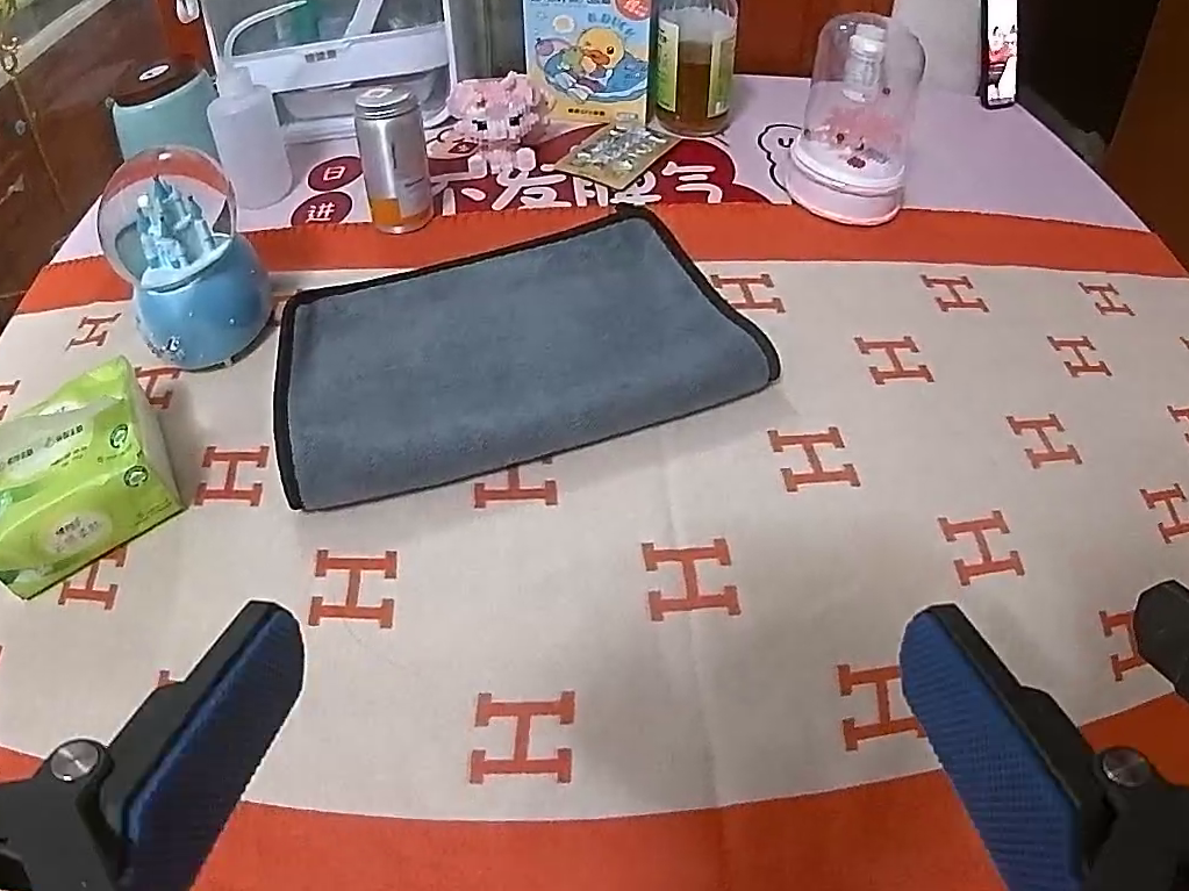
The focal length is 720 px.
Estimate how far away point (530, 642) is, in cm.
33.5
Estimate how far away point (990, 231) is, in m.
0.58
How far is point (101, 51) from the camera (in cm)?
77.0
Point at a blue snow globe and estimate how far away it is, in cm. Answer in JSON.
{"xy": [194, 272], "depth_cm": 40.8}
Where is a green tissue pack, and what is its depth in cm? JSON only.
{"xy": [72, 478], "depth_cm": 31.9}
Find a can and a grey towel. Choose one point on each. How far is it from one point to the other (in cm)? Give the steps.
Can: at (388, 126), depth ~ 49.1 cm
Grey towel: at (595, 330), depth ~ 46.0 cm
Gap across the image ~ 22.3 cm
Depth gap = 49.1 - 46.0 = 3.1 cm
Total distance = sqrt(gap across the image**2 + depth gap**2) = sqrt(22.3**2 + 3.1**2) = 22.5 cm
